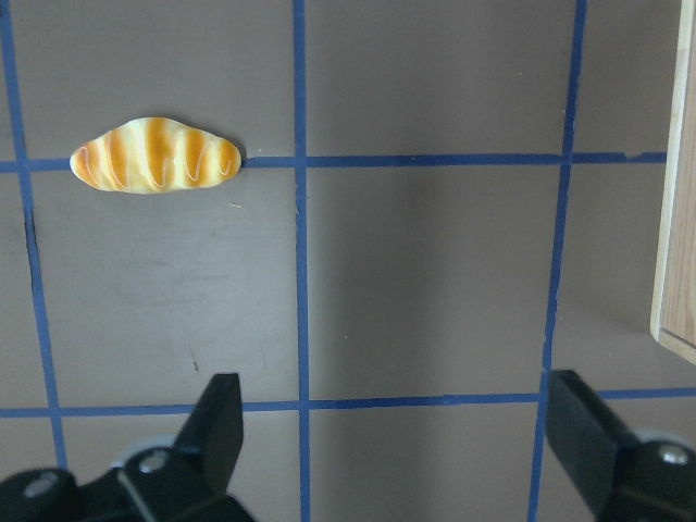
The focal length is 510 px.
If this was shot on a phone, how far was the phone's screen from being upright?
76 degrees
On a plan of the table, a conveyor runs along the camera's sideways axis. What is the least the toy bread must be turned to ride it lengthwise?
0 degrees
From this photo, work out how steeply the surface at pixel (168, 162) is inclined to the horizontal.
2 degrees
